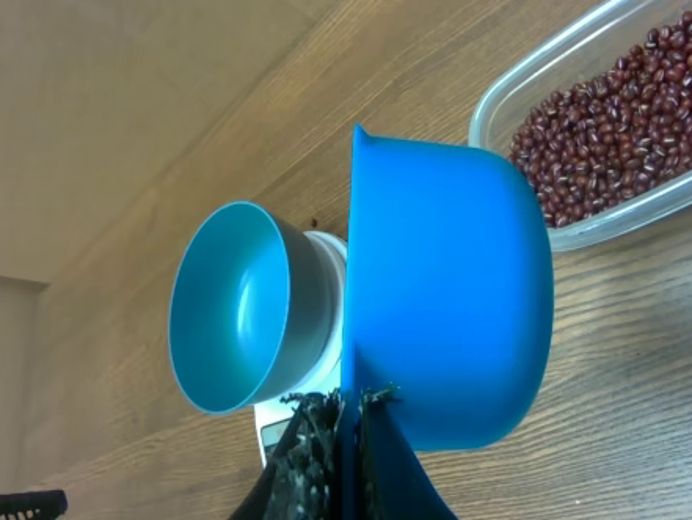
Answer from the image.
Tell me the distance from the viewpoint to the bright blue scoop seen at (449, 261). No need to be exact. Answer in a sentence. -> In camera coordinates, the bright blue scoop seen at (449, 261) has a depth of 10 centimetres.
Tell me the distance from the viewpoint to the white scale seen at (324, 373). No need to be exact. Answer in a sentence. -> In camera coordinates, the white scale seen at (324, 373) has a depth of 40 centimetres.
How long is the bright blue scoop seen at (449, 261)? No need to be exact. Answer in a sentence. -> The object referred to as the bright blue scoop seen at (449, 261) is roughly 7 centimetres long.
